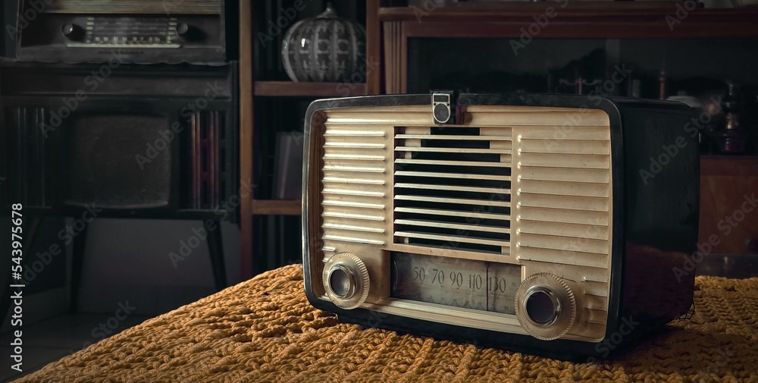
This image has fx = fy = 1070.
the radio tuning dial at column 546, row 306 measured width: 55 millimeters.
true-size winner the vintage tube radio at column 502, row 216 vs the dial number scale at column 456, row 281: The vintage tube radio.
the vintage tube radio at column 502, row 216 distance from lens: 912 millimeters.
